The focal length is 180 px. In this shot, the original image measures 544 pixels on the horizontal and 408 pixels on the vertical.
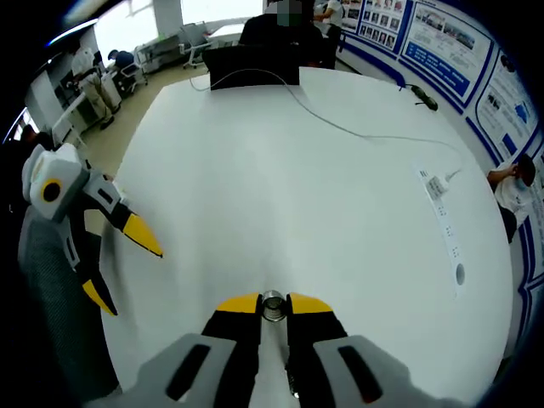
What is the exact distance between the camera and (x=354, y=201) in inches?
8.84

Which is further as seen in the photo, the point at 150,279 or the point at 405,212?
the point at 405,212

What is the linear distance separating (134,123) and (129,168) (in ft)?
7.27

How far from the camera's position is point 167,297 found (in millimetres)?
161

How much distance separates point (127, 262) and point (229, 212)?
16.4 cm

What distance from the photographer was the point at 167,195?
0.22m

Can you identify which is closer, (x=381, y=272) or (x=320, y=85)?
(x=381, y=272)

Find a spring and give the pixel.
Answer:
(273, 305)

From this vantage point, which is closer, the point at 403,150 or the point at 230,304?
the point at 230,304

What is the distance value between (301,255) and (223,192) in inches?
4.90

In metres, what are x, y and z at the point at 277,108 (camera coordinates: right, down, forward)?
(0.005, -0.201, 0.314)

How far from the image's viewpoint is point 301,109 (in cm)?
31.7

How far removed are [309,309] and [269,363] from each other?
0.12 metres

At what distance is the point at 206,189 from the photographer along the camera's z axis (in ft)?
0.74

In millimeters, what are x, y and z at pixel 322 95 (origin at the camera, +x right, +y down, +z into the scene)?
(113, -272, 353)

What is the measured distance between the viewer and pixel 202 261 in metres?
0.18

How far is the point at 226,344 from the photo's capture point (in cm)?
5.0

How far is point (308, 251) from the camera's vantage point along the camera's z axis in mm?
194
